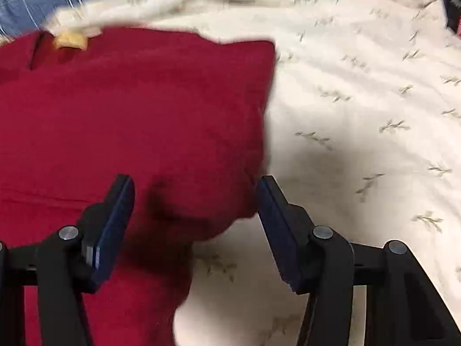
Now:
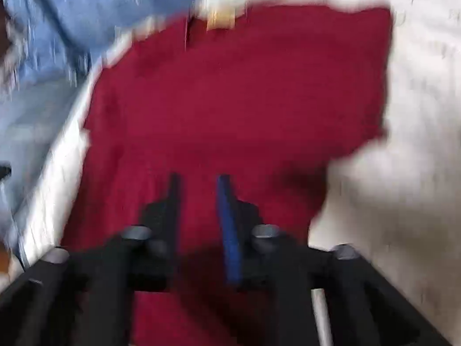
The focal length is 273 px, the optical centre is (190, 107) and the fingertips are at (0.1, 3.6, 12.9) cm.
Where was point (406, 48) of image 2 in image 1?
[288, 85]
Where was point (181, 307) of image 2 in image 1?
out of view
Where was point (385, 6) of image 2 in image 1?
[268, 41]
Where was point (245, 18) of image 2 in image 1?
[100, 39]
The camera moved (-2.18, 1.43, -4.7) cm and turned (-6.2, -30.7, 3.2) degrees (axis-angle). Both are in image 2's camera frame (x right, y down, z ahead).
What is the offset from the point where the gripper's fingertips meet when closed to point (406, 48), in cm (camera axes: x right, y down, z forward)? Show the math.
Same point in image 1: (288, 85)
Lens distortion: too large to triangulate
Depth by eye ≈ 17.8 cm
Right of the camera ≈ 18.8 cm
Down from the camera ≈ -5.2 cm
From the fingertips = (right, down, depth) - fingertips = (18.8, -5.2, 17.8) - (0.1, 3.6, 12.9) = (18.7, -8.8, 4.9) cm
If I closed now, would that point be between the fingertips? no
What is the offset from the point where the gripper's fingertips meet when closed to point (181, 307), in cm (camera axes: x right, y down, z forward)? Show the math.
Same point in image 1: out of view, so can't triangulate
Depth by eye ≈ 16.3 cm
Right of the camera ≈ -0.7 cm
Down from the camera ≈ 14.9 cm
From the fingertips = (right, down, depth) - fingertips = (-0.7, 14.9, 16.3) - (0.1, 3.6, 12.9) = (-0.8, 11.3, 3.4) cm
If I closed now, would that point be between the fingertips? no
